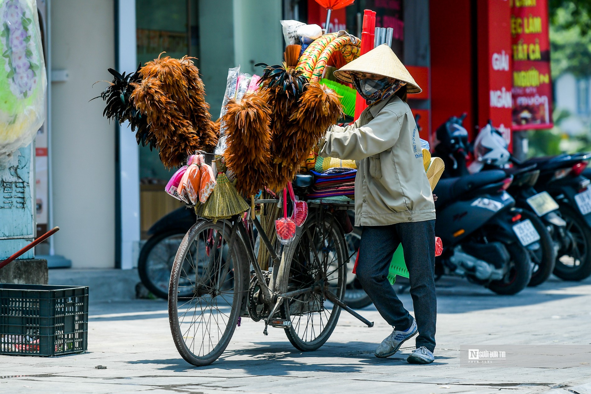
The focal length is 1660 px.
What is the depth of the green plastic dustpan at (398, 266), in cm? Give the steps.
Opposite edges: (400, 243), (408, 278)
True span ≈ 21.7 cm
Span in pixels = √((408 − 400)² + (278 − 243)²) = 36 px
Depth = focal length × true span / span in pixels = 1660 × 21.7 / 36 = 1000.6 cm
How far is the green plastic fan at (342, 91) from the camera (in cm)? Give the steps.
Opposite edges: (323, 78), (353, 116)
True span ≈ 31.6 cm
Span in pixels = √((353 − 323)² + (116 − 78)²) = 48 px
Depth = focal length × true span / span in pixels = 1660 × 31.6 / 48 = 1092.8 cm
